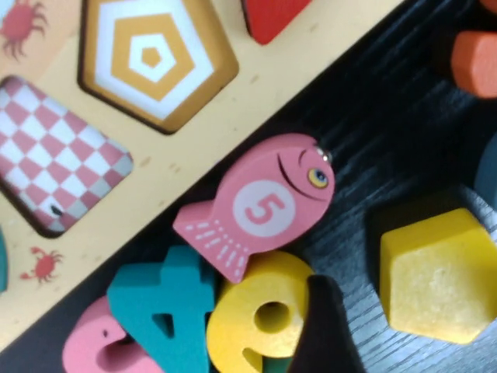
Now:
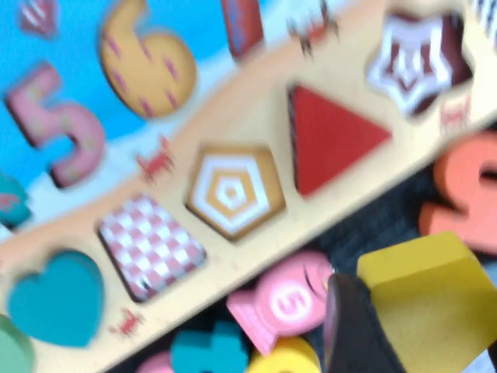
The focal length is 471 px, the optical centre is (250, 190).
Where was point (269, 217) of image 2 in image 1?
[215, 88]
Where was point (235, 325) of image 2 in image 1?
[191, 250]
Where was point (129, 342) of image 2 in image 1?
[50, 288]
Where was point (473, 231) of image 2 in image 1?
out of view
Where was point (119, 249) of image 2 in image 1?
[7, 168]
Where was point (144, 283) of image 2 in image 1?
[54, 209]
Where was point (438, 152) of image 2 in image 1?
out of view
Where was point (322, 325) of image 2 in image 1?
[314, 232]
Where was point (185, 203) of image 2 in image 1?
[82, 83]
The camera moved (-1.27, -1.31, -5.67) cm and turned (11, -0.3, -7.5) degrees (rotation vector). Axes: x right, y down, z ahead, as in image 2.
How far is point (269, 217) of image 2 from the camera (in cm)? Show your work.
Match in image 1: (215, 88)
Lens distortion: small
With the camera's turn undone = (215, 88) rotated by (-11, 0.3, 7.5) degrees = (226, 176)
Shift in x = 226 - 269 = -43 px
Pixels from centre = 226 - 250 = -24 px
Depth = (focal length · move right - pixels from centre · move ahead) / shift = (471 · (-1.27) - (-24) · (-5.67)) / (-43) = (-598.17 - 136.08) / (-43) = -734.25 / (-43) = 17.1 cm
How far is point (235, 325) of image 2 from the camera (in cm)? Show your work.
Match in image 1: (191, 250)
Lens distortion: small
With the camera's turn undone = (191, 250) rotated by (-11, 0.3, 7.5) degrees = (177, 336)
Shift in x = 177 - 235 = -58 px
Pixels from centre = 177 - 250 = -73 px
Depth = (focal length · move right - pixels from centre · move ahead) / shift = (471 · (-1.27) - (-73) · (-5.67)) / (-58) = (-598.17 - 413.91) / (-58) = -1012.08 / (-58) = 17.4 cm
